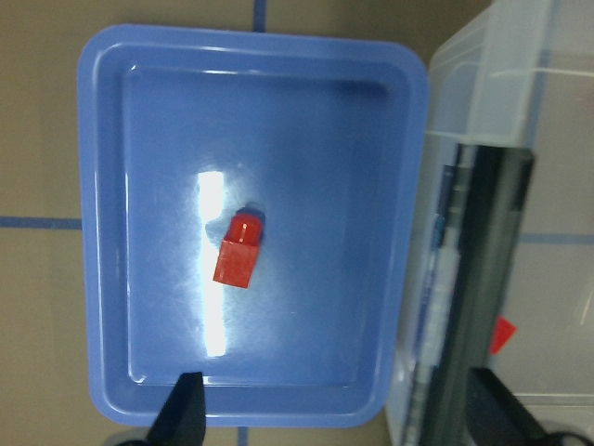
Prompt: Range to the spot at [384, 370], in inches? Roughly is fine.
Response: That's 15 inches.

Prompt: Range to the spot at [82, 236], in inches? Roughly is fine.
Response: That's 14 inches.

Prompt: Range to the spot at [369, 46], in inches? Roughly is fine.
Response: That's 12 inches.

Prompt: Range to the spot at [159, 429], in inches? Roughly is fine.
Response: That's 4 inches.

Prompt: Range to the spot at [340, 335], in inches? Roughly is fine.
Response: That's 15 inches.

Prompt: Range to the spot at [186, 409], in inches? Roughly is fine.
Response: That's 5 inches.

